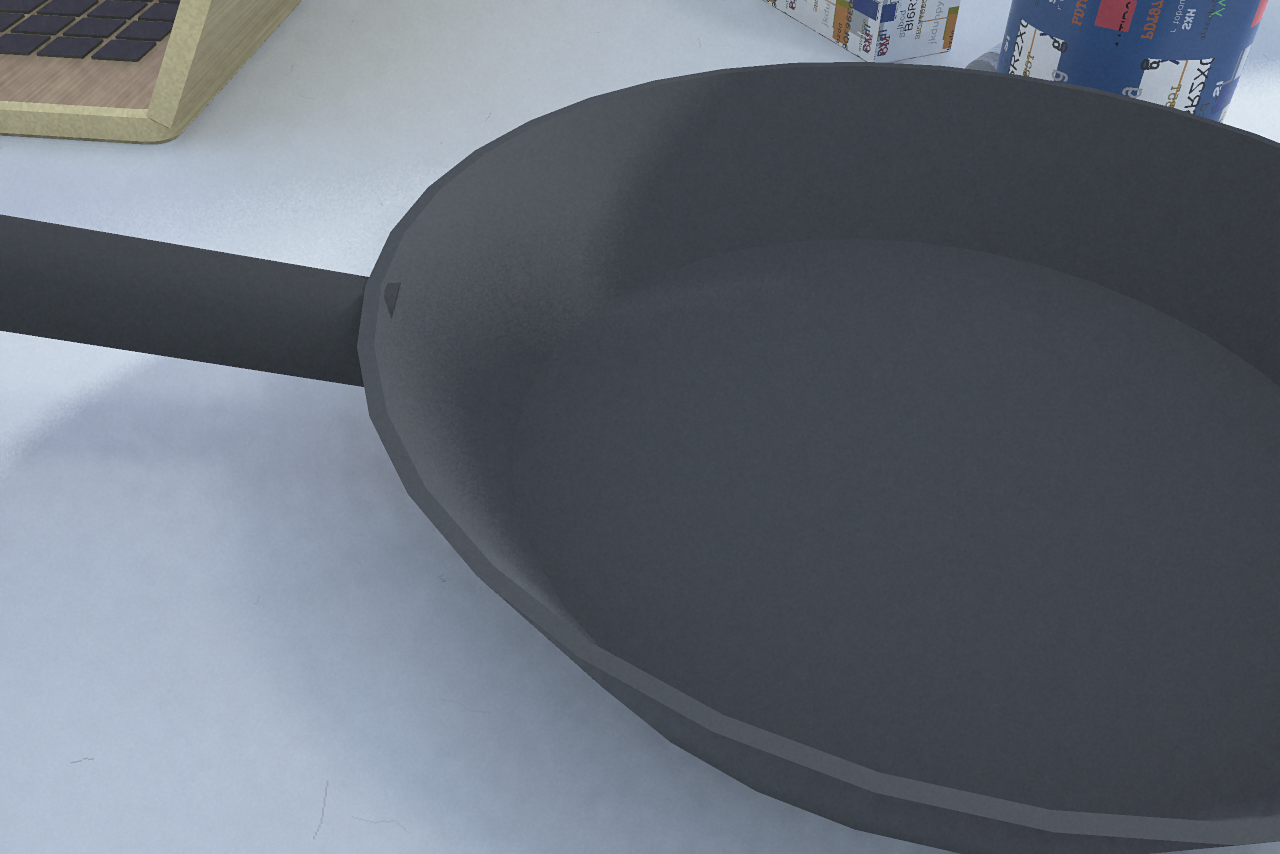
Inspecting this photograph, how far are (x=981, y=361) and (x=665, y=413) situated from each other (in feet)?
0.27

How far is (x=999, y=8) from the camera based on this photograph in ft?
1.61

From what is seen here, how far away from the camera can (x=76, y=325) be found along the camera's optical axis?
0.21 metres

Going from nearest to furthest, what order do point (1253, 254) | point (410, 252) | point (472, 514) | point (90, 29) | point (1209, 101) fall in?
1. point (472, 514)
2. point (410, 252)
3. point (1253, 254)
4. point (1209, 101)
5. point (90, 29)

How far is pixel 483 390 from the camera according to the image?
245mm

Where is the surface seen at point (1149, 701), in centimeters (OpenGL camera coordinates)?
(9.0, -4.8, -20.0)

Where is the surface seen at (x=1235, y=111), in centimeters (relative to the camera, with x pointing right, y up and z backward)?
(21.6, 11.4, -41.3)

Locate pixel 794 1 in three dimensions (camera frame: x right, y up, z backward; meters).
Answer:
(0.064, 0.175, -0.469)

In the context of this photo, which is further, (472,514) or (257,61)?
(257,61)

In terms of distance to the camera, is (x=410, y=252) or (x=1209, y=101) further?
(x=1209, y=101)

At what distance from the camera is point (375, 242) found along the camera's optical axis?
1.059 ft

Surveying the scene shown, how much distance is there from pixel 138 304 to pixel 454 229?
0.07m

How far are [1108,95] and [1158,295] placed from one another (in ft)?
0.18

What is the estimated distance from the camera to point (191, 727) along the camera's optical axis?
0.639 ft

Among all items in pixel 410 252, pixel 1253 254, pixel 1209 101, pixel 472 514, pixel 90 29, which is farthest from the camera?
pixel 90 29

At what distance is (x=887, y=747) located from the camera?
0.19 metres

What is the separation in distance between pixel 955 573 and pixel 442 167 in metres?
0.21

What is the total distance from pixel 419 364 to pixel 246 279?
36 millimetres

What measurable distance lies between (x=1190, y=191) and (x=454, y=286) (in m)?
0.19

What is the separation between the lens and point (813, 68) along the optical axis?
1.036 feet

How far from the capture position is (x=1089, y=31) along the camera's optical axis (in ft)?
1.10

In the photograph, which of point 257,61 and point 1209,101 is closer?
point 1209,101

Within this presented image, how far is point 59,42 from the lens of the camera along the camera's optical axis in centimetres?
39.6
